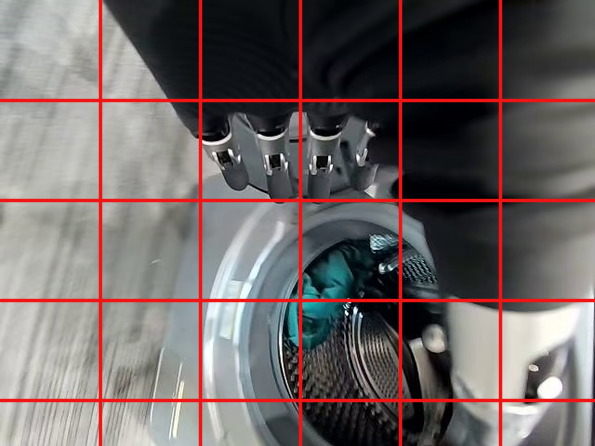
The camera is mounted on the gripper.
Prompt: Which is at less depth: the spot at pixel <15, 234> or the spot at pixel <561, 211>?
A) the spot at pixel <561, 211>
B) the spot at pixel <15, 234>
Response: A) the spot at pixel <561, 211>

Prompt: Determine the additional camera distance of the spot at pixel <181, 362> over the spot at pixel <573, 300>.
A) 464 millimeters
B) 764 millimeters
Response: A) 464 millimeters

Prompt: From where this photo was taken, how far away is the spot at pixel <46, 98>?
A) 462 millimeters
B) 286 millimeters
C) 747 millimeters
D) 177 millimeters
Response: A) 462 millimeters

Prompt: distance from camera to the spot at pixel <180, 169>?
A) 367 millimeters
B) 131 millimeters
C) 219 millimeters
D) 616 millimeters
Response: D) 616 millimeters

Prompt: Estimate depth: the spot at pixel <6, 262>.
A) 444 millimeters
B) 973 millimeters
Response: A) 444 millimeters

